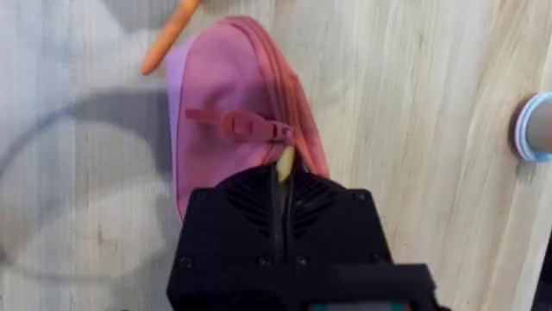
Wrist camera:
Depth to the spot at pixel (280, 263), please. 130 millimeters
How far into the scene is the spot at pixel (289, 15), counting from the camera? 256 millimeters
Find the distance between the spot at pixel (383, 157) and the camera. 310 millimeters
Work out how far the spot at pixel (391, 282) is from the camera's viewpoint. 108 millimeters
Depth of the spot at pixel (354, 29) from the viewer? 277 millimeters
